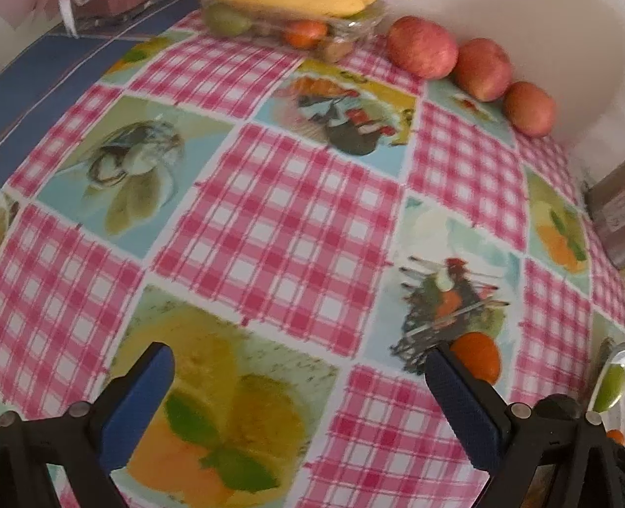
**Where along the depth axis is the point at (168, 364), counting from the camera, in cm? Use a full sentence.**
The range from the camera to the point at (168, 364) is 9.3 cm.

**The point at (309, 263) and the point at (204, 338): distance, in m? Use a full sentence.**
The segment joining the point at (309, 263) and the point at (204, 338) has a length of 0.071 m.

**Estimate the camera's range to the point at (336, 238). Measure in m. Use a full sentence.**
The point at (336, 238) appears at a camera distance of 0.180 m.

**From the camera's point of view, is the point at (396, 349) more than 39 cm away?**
No

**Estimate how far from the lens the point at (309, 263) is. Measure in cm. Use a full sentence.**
Looking through the camera, the point at (309, 263) is about 17.1 cm away.

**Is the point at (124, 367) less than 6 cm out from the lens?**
No

